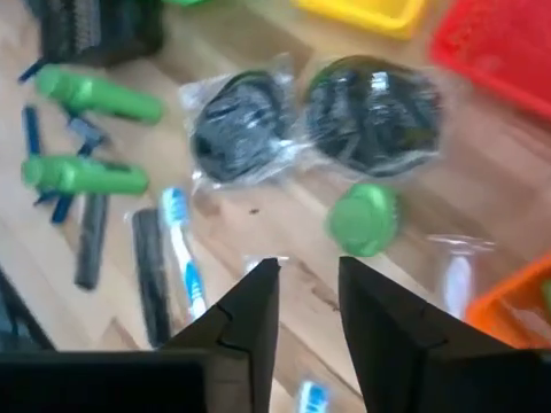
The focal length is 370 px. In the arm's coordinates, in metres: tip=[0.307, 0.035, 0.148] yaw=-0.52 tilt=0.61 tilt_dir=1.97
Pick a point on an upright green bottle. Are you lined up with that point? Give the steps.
Upright green bottle: at (363, 218)
Where the gripper would land if lowered straight down: (377, 247)
Error right in the image: about -0.004 m
Error up in the image: about 0.014 m
Image right, in the arm's axes = (cos(yaw), sin(yaw)) = (cos(-0.52), sin(-0.52)) = (0.868, -0.497)
Image up, in the arm's axes = (-sin(yaw), cos(yaw)) = (0.497, 0.868)
Move = error right * image right + error up * image up = -0.004 * (0.868, -0.497) + 0.014 * (0.497, 0.868) = (0.003, 0.014) m
New position = tip + move = (0.307, 0.035) + (0.003, 0.014) = (0.310, 0.049) m
Length of the move = sqrt(0.003^2 + 0.014^2) = 0.014 m
Lined up (within 0.02 m)? 0.014 < 0.02, so yes
